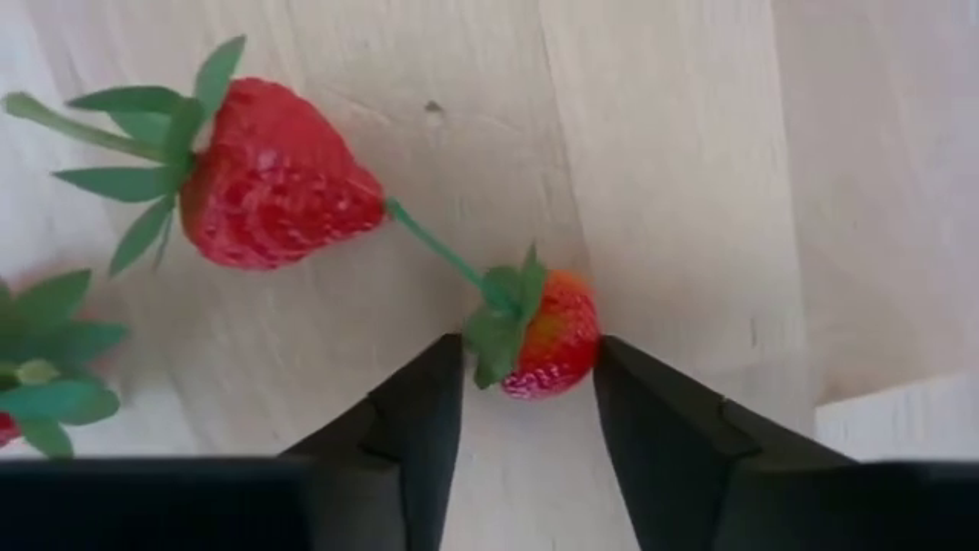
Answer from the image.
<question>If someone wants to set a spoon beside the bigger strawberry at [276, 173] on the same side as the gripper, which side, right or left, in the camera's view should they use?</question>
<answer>right</answer>
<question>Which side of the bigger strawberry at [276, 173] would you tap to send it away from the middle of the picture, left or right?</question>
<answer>right</answer>
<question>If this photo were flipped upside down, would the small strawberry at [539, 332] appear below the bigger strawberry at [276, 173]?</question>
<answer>no</answer>
